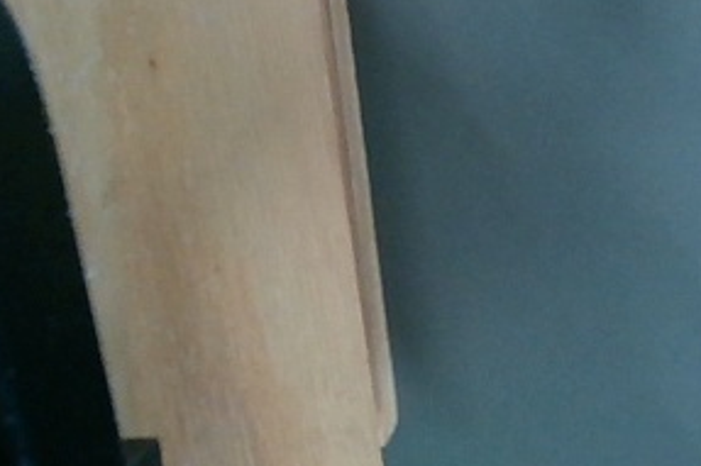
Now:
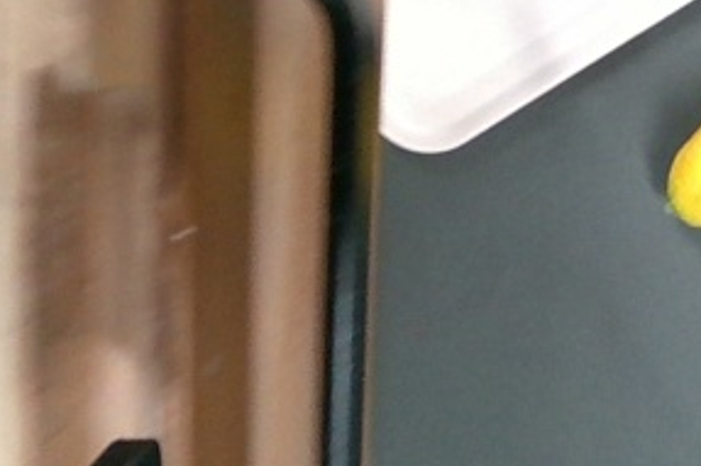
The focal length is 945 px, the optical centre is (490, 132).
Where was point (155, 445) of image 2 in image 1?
on the gripper
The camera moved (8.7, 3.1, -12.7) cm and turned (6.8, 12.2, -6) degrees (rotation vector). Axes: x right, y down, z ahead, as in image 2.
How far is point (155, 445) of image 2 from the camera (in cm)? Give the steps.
Same point in image 1: it moves with the camera, so can't triangulate
Depth by eye: about 13.7 cm
